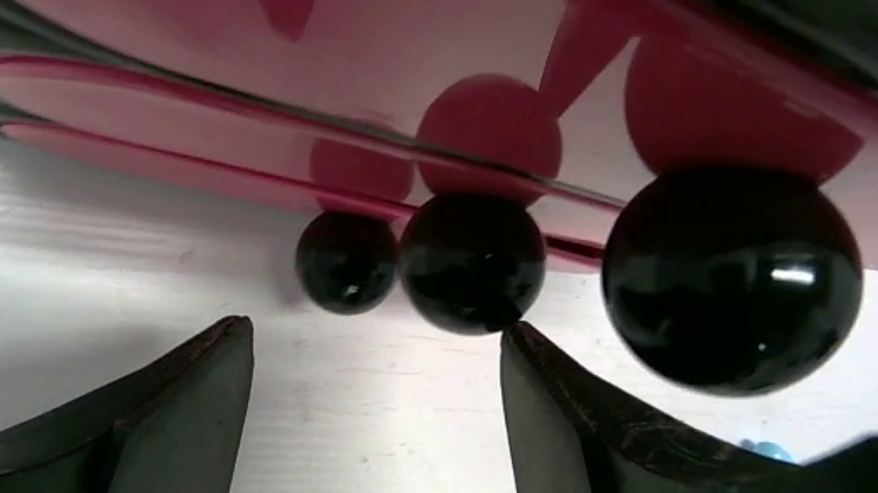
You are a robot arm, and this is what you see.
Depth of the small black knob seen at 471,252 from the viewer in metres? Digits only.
0.130
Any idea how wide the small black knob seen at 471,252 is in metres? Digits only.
0.030
